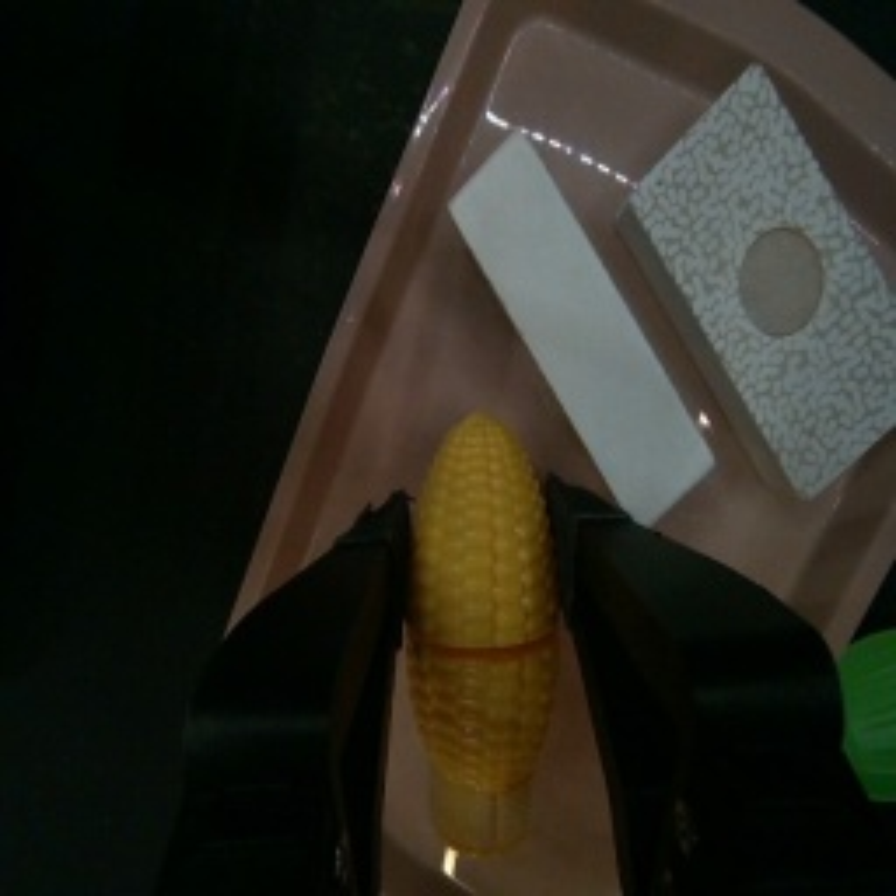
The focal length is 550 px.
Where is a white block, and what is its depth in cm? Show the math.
Location: (593, 309)
Endpoints: (532, 357), (625, 303)
Size in pixels = sqrt((625 - 532)^2 + (357 - 303)^2) = 108 px
Actual size ≈ 2.4 cm
Distance from the camera = focal length * actual size / size in pixels = 550 * 2.4 / 108 = 12.2 cm
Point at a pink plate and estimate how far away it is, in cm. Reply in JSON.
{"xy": [351, 421], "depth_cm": 16.7}
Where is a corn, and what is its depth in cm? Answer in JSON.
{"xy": [481, 603], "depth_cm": 11.9}
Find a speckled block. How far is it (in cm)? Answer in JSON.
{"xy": [782, 281], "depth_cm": 12.7}
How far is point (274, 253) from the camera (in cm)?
17.2
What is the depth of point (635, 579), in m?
0.092
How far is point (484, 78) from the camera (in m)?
0.152
